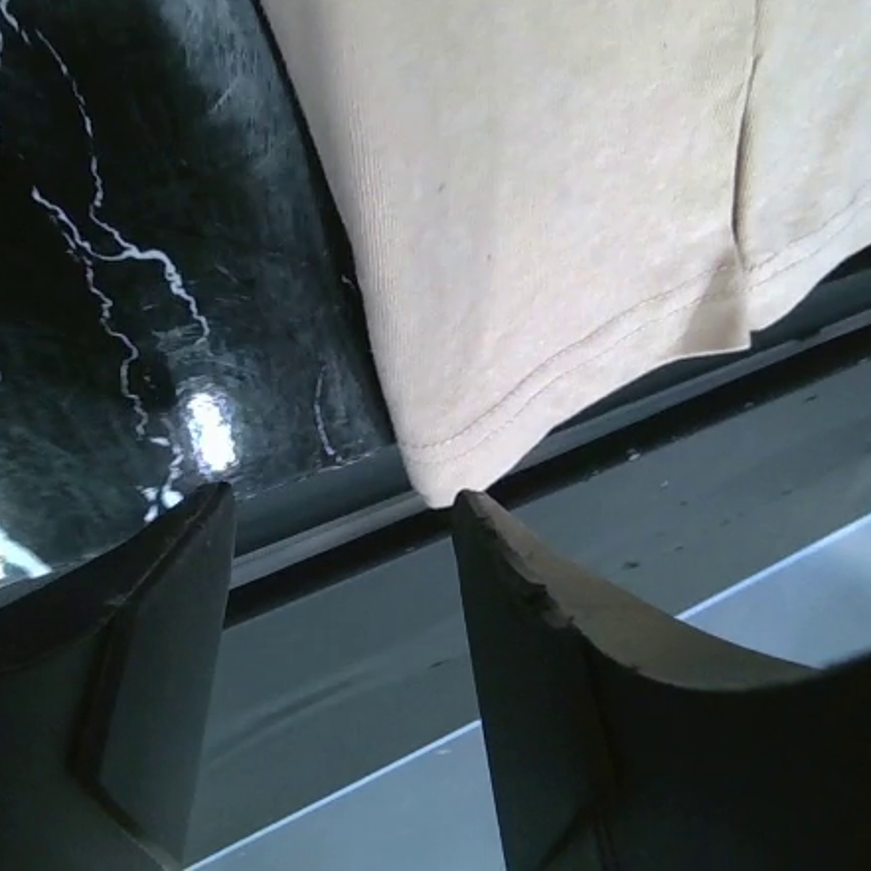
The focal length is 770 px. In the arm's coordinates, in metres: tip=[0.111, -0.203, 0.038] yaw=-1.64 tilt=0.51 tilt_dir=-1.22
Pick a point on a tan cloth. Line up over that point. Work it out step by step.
Tan cloth: pixel (550, 139)
Where the gripper would land: (281, 415)
Error right in the picture ≈ 0.054 m
Error up in the picture ≈ 0.057 m
Picture right, in the arm's axes = (cos(yaw), sin(yaw)) = (cos(-1.64), sin(-1.64)) = (-0.069, -0.998)
Picture up, in the arm's axes = (-sin(yaw), cos(yaw)) = (0.998, -0.069)
Move = error right · picture right + error up · picture up = 0.054 · (-0.069, -0.998) + 0.057 · (0.998, -0.069) = (0.053, -0.058) m
Goal = tip + move = (0.111, -0.203) + (0.053, -0.058) = (0.164, -0.261) m
Length of the move = √(0.053² + (-0.058)²) = 0.079 m
Lined up to begin with (within 0.02 m)? 0.079 ≥ 0.02, so no
